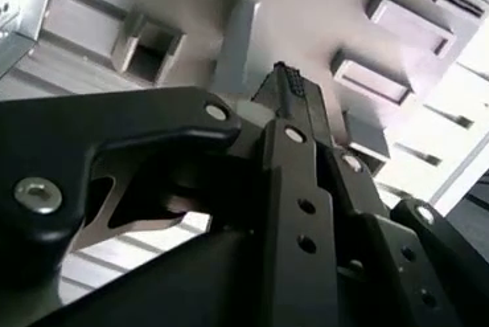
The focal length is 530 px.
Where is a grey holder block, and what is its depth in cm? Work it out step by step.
Pixel: (148, 48)
Edge pixels: (135, 77), (158, 22)
Apparent size = sqrt((158 - 135)^2 + (77 - 22)^2) = 60 px
Physical size ≈ 4.2 cm
Distance = focal length * physical size / apparent size = 530 * 4.2 / 60 = 37.1 cm
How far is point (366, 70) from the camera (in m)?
0.364
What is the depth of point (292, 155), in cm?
11.2
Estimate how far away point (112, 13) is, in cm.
36.5
